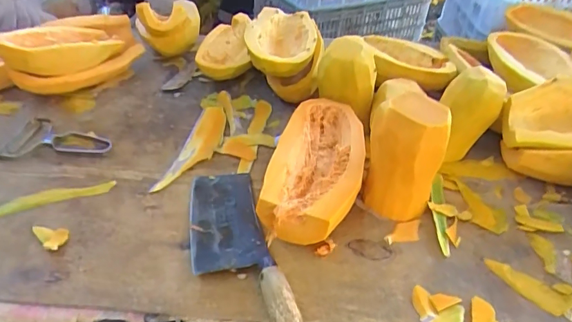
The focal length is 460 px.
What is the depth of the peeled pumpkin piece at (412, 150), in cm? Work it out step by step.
Edges: (415, 82), (392, 220)
Actual size ~ 16.8 cm
Apparent size = sqrt((415 - 392)**2 + (220 - 82)**2) = 140 px
Distance from the camera = focal length * actual size / apparent size = 460 * 16.8 / 140 = 55.2 cm
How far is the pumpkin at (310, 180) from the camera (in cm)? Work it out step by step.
Edges: (334, 101), (293, 243)
Actual size ~ 18.9 cm
Apparent size = sqrt((334 - 293)**2 + (243 - 101)**2) = 148 px
Distance from the camera = focal length * actual size / apparent size = 460 * 18.9 / 148 = 58.7 cm
